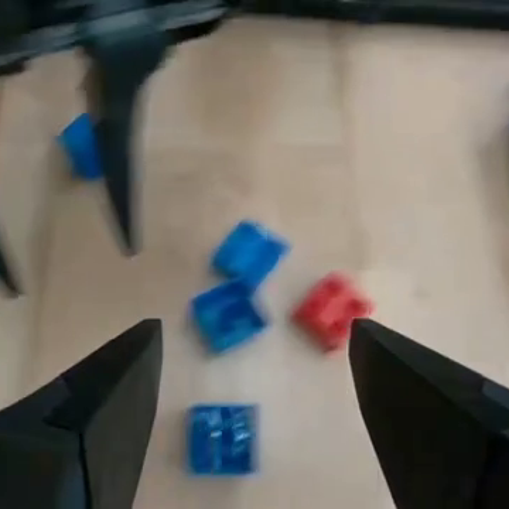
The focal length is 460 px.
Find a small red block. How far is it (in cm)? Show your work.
Pixel: (334, 304)
Edge pixels: (311, 332), (354, 289)
Size in pixels = sqrt((354 - 311)**2 + (332 - 289)**2) = 61 px
Physical size ~ 3.3 cm
Depth = focal length * physical size / size in pixels = 460 * 3.3 / 61 = 24.9 cm
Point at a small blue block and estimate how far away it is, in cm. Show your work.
Pixel: (221, 423)
Edge pixels: (222, 406), (222, 474)
Size in pixels = 474 - 406 = 68 px
Physical size ~ 3.1 cm
Depth = focal length * physical size / size in pixels = 460 * 3.1 / 68 = 21.0 cm
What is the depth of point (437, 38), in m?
0.361
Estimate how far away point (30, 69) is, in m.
0.322
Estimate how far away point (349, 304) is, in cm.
25.0
